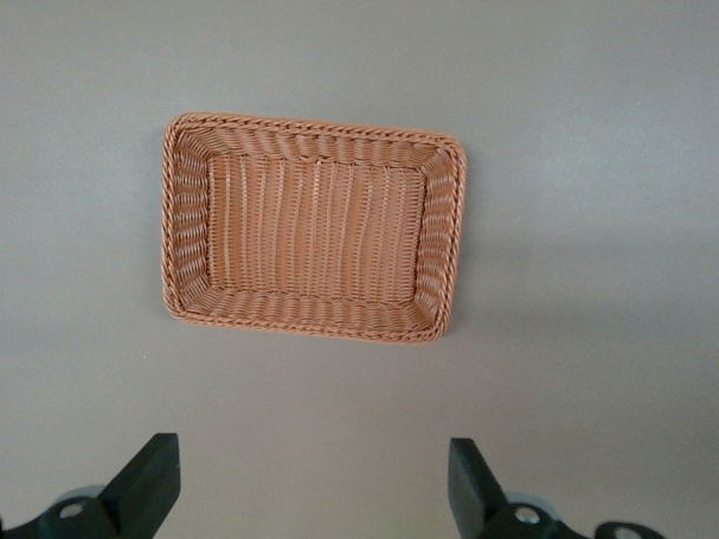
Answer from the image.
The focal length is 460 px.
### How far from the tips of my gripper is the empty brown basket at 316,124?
42.4 centimeters

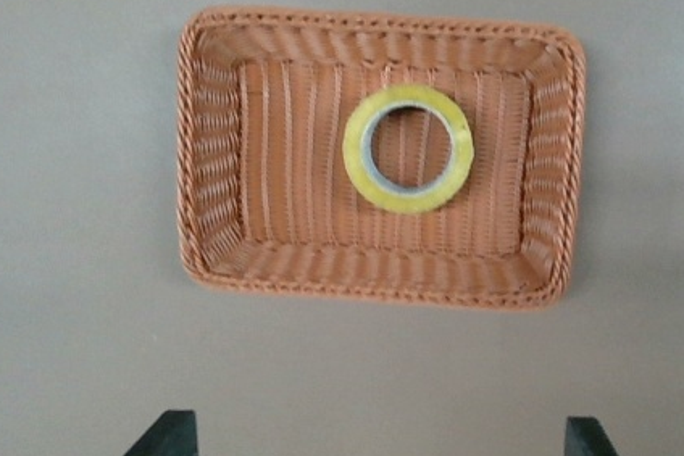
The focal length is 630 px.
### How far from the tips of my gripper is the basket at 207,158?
44.7 centimeters

